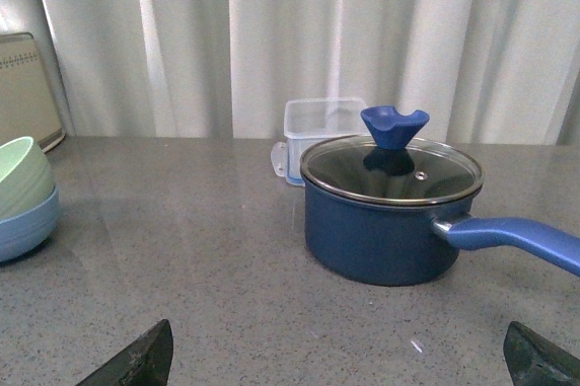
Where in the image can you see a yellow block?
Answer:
I can't find the yellow block in this picture.
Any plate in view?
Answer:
No
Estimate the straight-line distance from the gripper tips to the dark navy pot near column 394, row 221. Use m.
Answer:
Approximately 0.231 m
